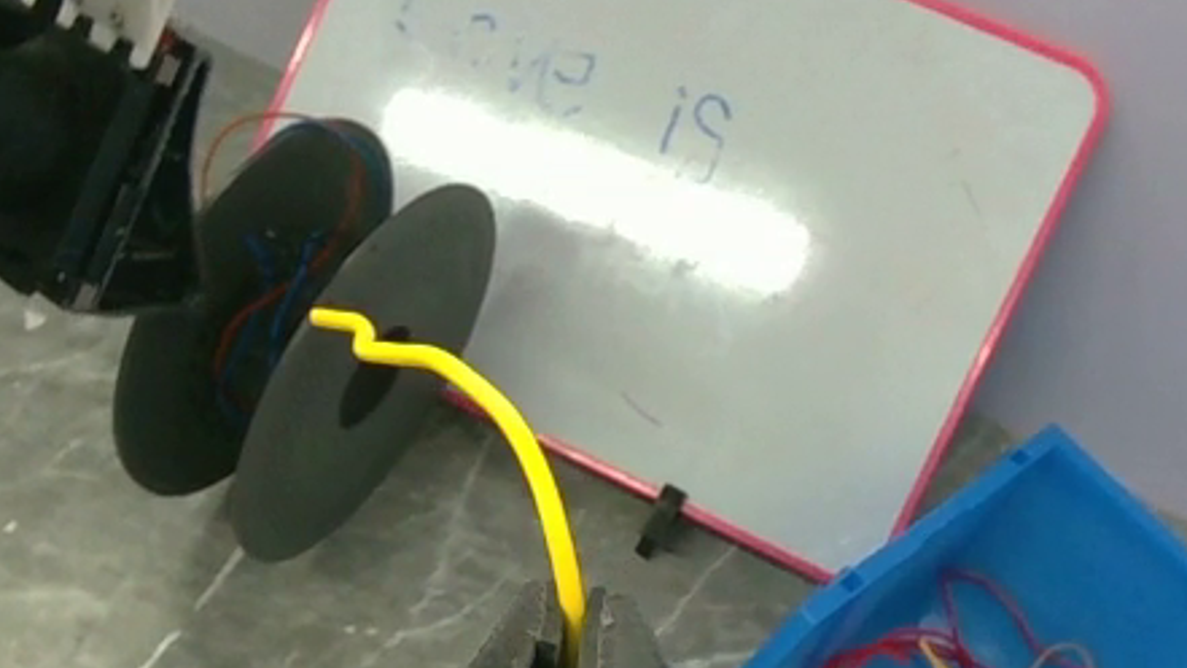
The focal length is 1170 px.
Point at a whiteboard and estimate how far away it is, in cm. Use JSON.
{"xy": [771, 146], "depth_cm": 62.0}
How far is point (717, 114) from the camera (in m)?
0.62
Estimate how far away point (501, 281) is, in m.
0.64
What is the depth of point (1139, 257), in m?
0.65
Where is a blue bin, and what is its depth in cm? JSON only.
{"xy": [1040, 545], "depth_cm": 63.9}
